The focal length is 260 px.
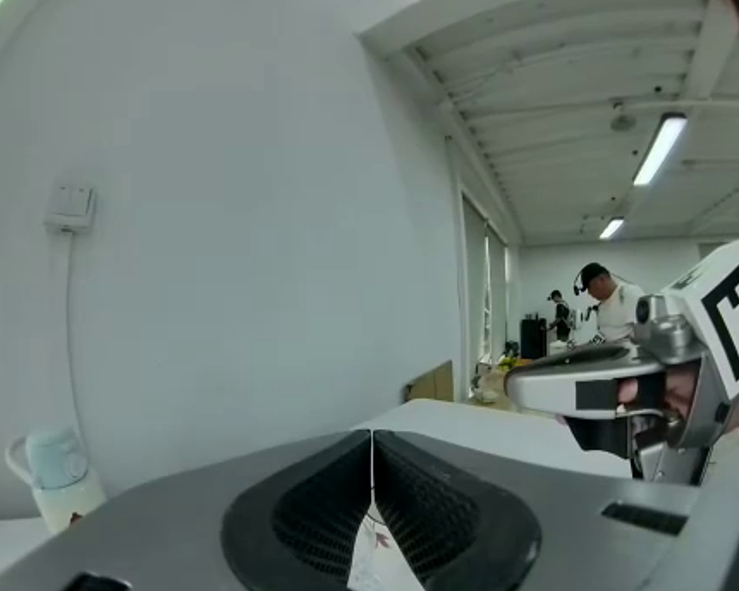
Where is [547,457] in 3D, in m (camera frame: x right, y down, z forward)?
(0.356, 0.319, 0.404)

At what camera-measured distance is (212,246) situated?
1.661ft

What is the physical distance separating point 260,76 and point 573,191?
380.4 cm

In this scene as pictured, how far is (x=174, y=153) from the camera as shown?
0.435m

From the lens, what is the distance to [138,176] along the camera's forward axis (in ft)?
1.248

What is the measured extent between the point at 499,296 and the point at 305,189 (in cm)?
402.8

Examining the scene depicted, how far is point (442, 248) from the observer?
1.573 metres

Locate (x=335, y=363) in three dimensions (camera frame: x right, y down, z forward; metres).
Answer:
(-0.103, 0.210, 0.780)

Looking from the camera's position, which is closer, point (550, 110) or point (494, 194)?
point (550, 110)

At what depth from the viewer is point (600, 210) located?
318.4 cm

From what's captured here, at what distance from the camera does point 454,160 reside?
6.212ft

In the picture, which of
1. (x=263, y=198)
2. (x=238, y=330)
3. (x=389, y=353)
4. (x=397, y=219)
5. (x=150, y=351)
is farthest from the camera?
(x=397, y=219)

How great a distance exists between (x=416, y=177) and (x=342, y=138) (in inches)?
23.46

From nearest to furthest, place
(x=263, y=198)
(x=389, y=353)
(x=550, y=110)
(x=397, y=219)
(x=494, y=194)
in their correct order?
(x=263, y=198)
(x=389, y=353)
(x=397, y=219)
(x=550, y=110)
(x=494, y=194)

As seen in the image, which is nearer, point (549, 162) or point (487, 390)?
point (487, 390)

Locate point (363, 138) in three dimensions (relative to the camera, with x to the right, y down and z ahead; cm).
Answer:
(-2.3, -63.9, 97.0)

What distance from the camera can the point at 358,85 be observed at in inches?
37.94

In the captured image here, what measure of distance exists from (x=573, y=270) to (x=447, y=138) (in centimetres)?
396.7

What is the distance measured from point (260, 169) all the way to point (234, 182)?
90mm

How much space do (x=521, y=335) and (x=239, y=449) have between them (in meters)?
5.121

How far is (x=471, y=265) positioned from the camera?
276.8 cm

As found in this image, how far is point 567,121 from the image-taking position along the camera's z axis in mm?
1671

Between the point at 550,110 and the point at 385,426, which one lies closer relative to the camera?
the point at 385,426
